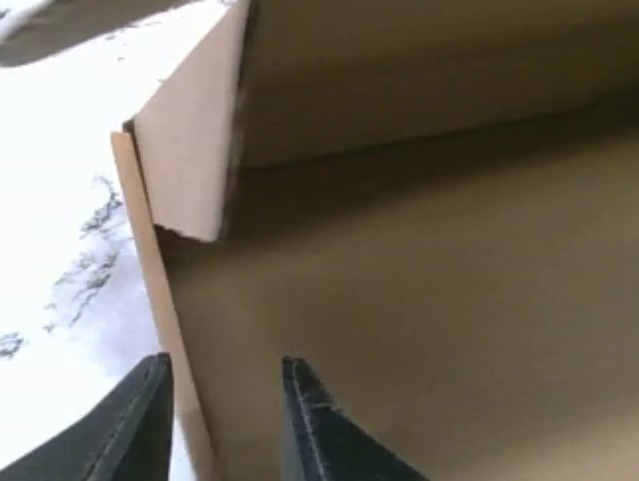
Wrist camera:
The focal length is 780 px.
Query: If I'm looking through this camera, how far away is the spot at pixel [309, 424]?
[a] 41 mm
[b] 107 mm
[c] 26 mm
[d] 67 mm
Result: [b]
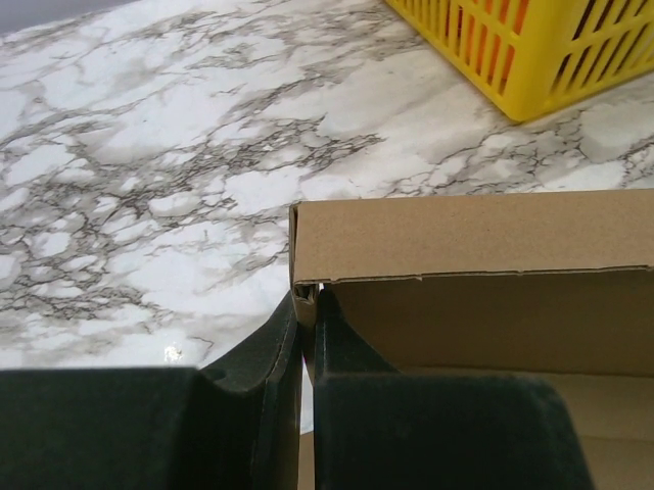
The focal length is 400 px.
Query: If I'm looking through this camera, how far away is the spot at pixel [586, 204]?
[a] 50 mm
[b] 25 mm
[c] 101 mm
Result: [c]
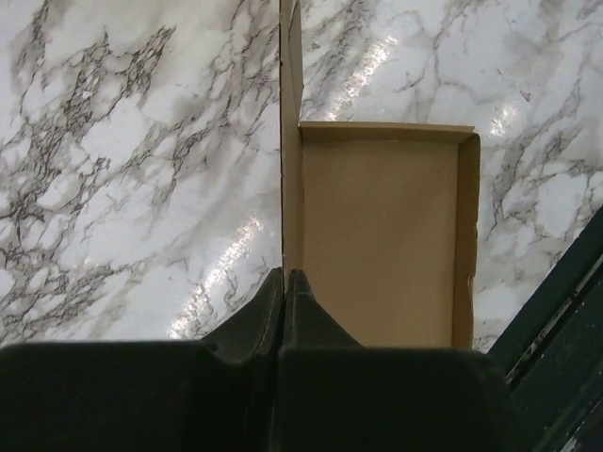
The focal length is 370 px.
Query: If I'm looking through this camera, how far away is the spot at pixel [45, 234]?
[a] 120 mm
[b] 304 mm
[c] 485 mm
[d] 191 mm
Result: [b]
